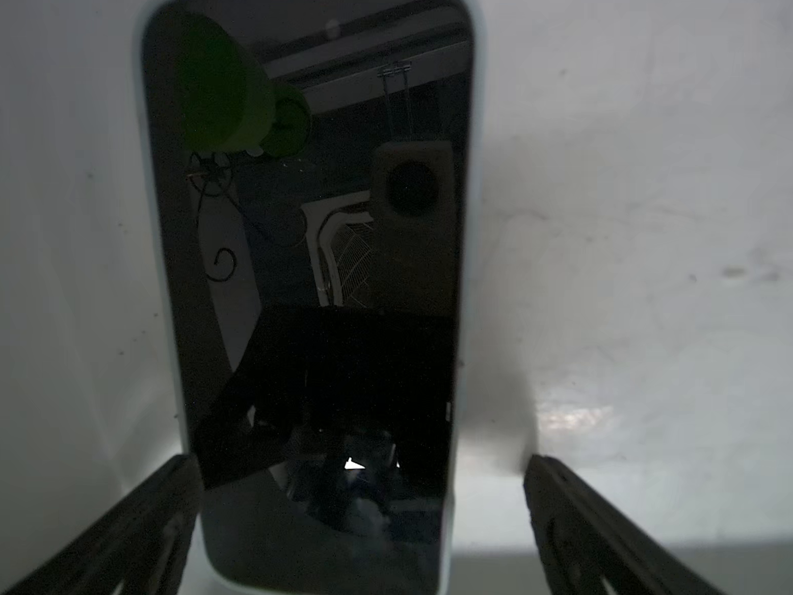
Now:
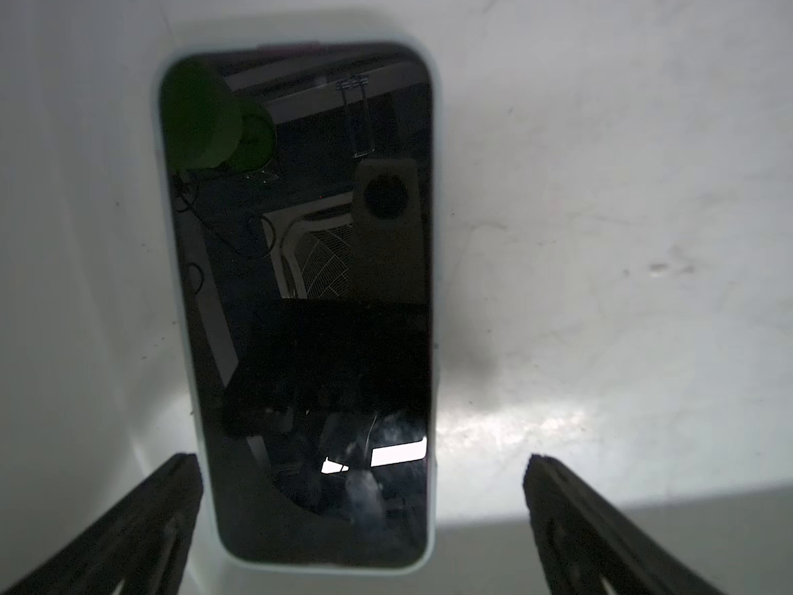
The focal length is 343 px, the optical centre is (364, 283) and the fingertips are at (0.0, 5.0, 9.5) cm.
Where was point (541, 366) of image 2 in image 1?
[579, 383]
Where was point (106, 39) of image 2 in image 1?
out of view
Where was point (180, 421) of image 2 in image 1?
[166, 425]
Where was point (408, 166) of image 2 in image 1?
[440, 151]
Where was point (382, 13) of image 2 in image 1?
out of view
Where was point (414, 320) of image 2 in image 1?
[438, 335]
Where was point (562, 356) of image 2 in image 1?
[605, 373]
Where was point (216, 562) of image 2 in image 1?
[202, 581]
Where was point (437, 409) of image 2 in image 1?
[458, 432]
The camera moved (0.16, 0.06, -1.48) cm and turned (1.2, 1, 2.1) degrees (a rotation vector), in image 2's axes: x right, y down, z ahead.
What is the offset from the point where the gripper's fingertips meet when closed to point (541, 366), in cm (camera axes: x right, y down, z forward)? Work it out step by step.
Match in image 1: (579, 383)
Lens distortion: small
Corrected for the turn = (579, 383) rotated by (-1.2, -1, -2.1) degrees = (576, 382)
Parallax in x = 576 − 541 = 35 px
Pixels from centre = 576 − 364 = 212 px
Depth = (focal length × move right − pixels from centre × move ahead) / parallax = (343 × 0.16 − 212 × (-1.48)) / 35 = (54.88 − (-313.76)) / 35 = 368.64 / 35 = 10.5 cm
Right of the camera = (x − centre x) × depth / focal length = (541 − 364) × 10.5 / 343 = 5.4 cm
Down from the camera = (y − centre y) × depth / focal length = (366 − 283) × 10.5 / 343 = 2.5 cm
Offset = (right, down, depth) − fingertips = (5.4, 2.5, 10.5) − (0.0, 5.0, 9.5) = (5.4, -2.5, 1.0) cm
Would closing now pinch that exact spot? no
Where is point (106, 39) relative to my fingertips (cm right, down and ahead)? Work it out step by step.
Match in image 1: out of view, so can't triangulate
Estimated depth ≈ 9.0 cm
Right of the camera ≈ -6.8 cm
Down from the camera ≈ -6.1 cm
Offset = (right, down, depth) − fingertips = (-6.8, -6.1, 9.0) − (0.0, 5.0, 9.5) = (-6.8, -11.1, -0.5) cm
Would closing now pinch that exact spot? no
